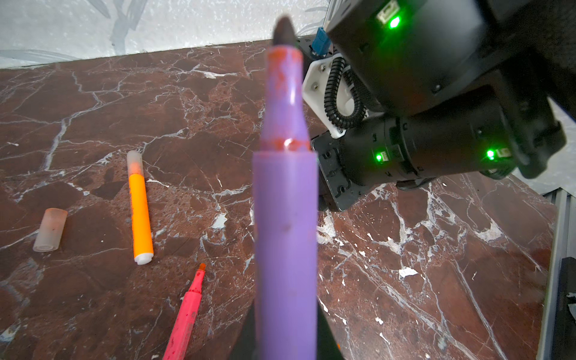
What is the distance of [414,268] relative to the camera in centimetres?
26.3

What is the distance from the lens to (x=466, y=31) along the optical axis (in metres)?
0.08

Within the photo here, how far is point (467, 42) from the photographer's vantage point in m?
0.08

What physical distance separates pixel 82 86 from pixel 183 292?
33.8 centimetres

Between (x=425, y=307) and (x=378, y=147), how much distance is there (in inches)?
8.23

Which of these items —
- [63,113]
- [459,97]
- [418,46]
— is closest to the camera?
[418,46]

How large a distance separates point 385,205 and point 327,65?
0.722 ft

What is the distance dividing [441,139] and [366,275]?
18.1 centimetres

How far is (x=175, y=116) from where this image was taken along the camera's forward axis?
318 mm

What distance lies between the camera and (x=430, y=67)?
0.09m

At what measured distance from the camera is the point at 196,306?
0.18m

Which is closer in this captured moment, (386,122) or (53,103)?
(386,122)

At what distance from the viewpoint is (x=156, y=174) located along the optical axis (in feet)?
0.84

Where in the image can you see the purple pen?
(285, 218)

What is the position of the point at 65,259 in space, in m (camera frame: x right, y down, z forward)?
(-0.208, 0.070, 0.189)

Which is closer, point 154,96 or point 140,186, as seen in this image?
point 140,186

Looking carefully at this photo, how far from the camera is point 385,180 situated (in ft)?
0.54

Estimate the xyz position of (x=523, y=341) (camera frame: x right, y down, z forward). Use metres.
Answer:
(0.282, 0.182, 0.241)
